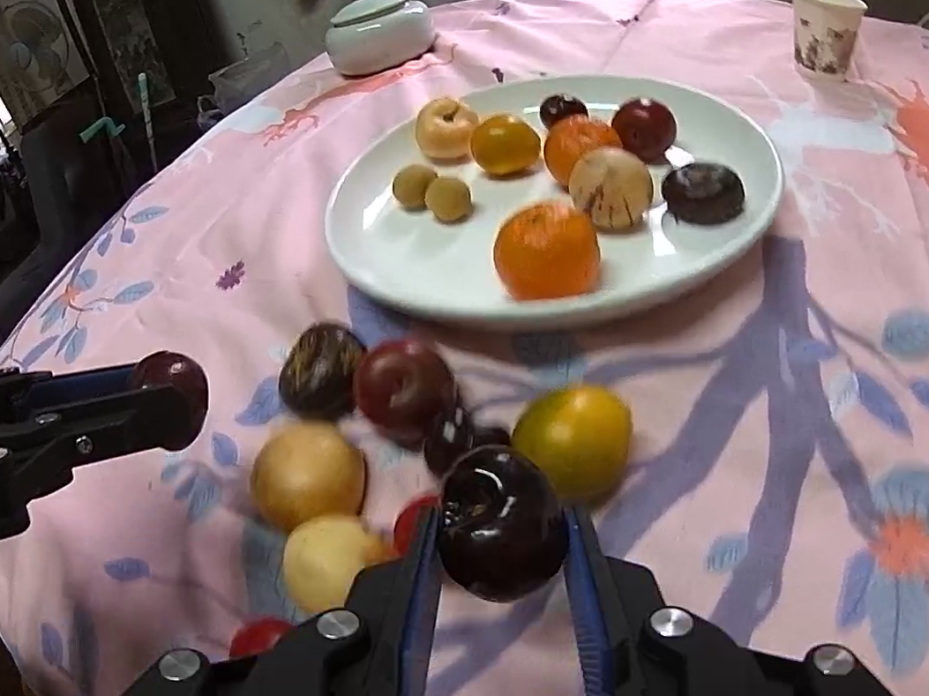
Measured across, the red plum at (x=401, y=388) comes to 38 millimetres.
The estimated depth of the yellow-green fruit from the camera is 167 millimetres.
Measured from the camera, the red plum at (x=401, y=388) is 194 millimetres away.
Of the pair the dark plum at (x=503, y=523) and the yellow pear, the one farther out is the yellow pear.
